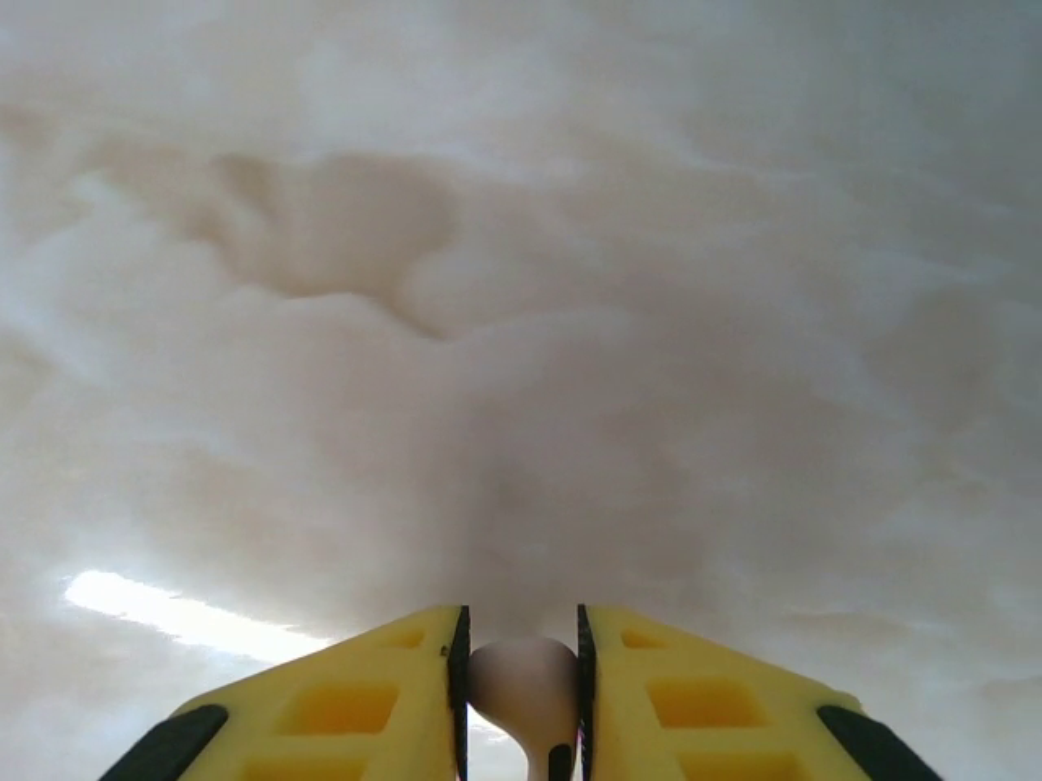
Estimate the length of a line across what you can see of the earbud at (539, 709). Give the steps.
Actual size ≈ 1.3 cm
Endpoints: (478, 711), (576, 708)
Size in pixels = √((576 - 478)² + (711 - 708)²) = 98 px
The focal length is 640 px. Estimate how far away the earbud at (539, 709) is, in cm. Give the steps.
Distance = focal length · actual size / size in pixels = 640 · 1.3 / 98 = 8.5 cm
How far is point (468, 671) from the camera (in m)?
0.087
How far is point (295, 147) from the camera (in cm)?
10.4
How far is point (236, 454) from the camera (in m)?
0.108
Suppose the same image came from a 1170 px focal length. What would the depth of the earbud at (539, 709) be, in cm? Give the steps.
Distance = focal length · actual size / size in pixels = 1170 · 1.3 / 98 = 15.5 cm
